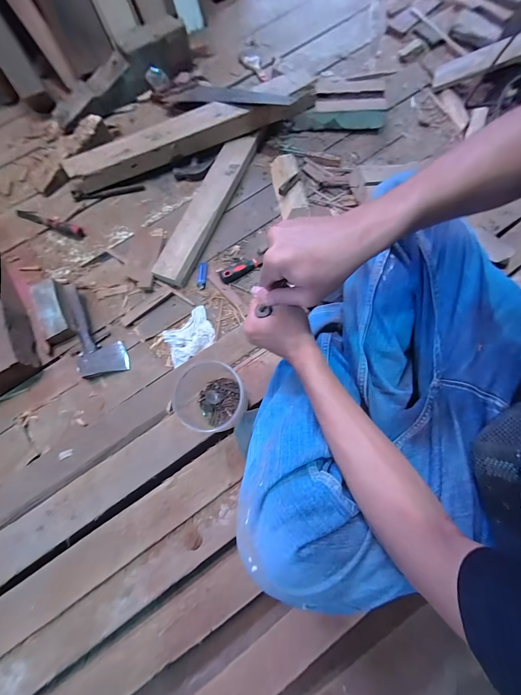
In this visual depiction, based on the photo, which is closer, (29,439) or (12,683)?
(12,683)

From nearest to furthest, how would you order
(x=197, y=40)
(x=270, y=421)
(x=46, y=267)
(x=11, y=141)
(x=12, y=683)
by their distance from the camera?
(x=270, y=421), (x=12, y=683), (x=46, y=267), (x=11, y=141), (x=197, y=40)

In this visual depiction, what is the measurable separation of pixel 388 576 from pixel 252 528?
0.142 m

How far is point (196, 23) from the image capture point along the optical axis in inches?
42.03

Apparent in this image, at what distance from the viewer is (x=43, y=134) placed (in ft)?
3.087

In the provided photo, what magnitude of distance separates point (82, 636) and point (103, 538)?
0.134 metres

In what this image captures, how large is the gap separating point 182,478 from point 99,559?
0.175 m

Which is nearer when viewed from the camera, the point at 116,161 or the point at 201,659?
the point at 201,659

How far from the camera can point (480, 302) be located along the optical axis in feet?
1.202

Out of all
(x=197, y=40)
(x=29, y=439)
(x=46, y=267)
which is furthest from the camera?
(x=197, y=40)

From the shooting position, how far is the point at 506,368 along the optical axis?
351 millimetres

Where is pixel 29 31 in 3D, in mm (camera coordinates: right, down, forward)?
(-827, -1126, 933)

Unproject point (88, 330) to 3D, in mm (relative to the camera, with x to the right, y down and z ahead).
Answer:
(-436, -43, 664)

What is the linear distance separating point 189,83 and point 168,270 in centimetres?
78.0

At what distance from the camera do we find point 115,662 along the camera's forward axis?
390 mm

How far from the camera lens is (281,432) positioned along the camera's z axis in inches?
12.47

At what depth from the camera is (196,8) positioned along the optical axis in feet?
3.485

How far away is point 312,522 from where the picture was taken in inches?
9.60

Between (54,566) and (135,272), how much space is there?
0.629 metres

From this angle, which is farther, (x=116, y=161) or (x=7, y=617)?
(x=116, y=161)

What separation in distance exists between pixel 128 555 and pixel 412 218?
606 mm

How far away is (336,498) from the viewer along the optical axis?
25.5 centimetres

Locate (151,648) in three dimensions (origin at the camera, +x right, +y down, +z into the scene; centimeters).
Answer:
(-16.4, 45.2, 39.3)
